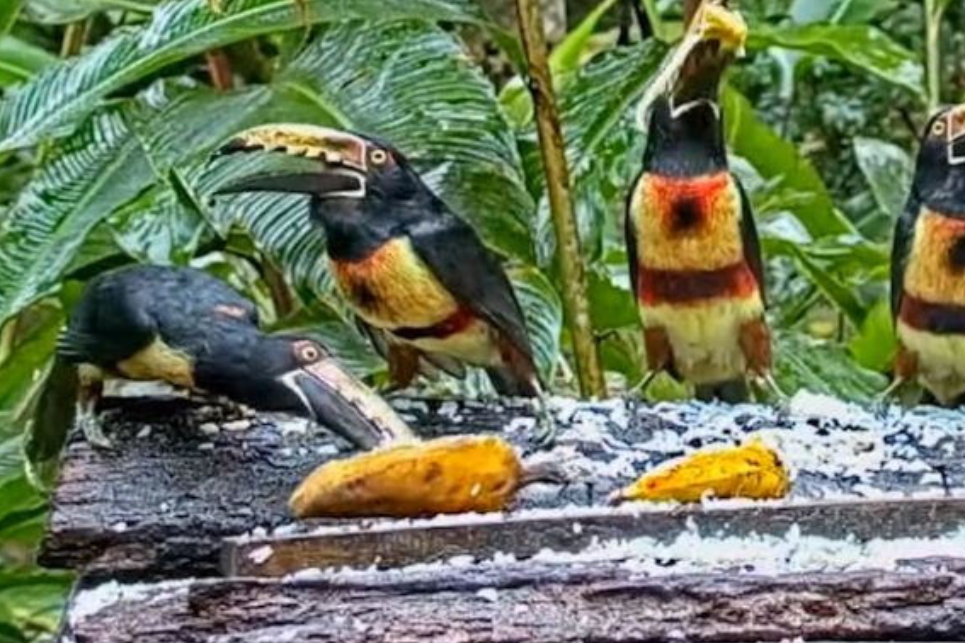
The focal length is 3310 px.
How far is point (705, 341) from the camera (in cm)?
251.5
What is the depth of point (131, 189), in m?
2.796
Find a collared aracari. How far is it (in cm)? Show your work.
Position in the image: (700, 227)
Opposite edges: (695, 12), (703, 395)
Size in pixels = √((703 − 695)² + (395 − 12)²) = 383 px
True size ≈ 28.5 cm
Depth = focal length × true size ÷ size in pixels = 3310 × 28.5 ÷ 383 = 246.3 cm
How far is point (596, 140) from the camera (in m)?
2.940
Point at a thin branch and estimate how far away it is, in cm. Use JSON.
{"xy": [525, 11], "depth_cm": 282.2}
